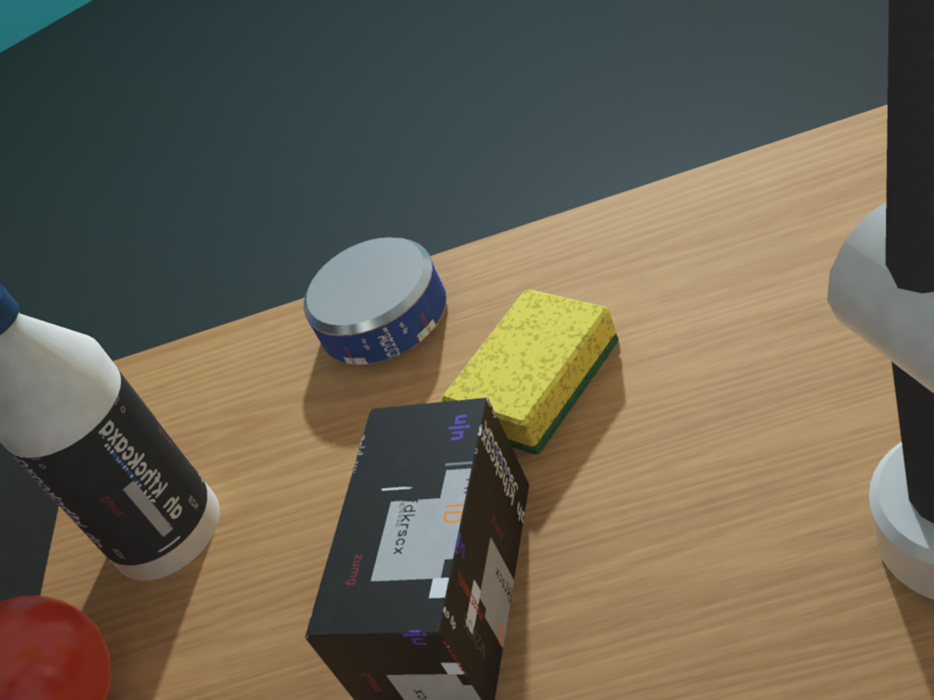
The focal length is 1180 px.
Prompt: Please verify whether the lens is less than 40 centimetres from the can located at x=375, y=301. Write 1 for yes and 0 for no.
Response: 0

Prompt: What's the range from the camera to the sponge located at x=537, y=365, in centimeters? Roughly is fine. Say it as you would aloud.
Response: sixty-three centimetres

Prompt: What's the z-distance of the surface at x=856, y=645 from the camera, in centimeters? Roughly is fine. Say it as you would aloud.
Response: forty-nine centimetres

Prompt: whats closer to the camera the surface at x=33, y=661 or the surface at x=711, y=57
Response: the surface at x=33, y=661

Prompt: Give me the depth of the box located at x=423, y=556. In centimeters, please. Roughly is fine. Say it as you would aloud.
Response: fifty-one centimetres

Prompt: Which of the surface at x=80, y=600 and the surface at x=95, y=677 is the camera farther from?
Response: the surface at x=80, y=600

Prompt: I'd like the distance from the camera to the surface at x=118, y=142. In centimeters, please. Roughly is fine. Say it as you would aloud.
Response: two hundred seventy-one centimetres

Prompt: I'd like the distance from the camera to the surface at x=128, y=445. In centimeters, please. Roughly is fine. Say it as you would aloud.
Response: sixty centimetres

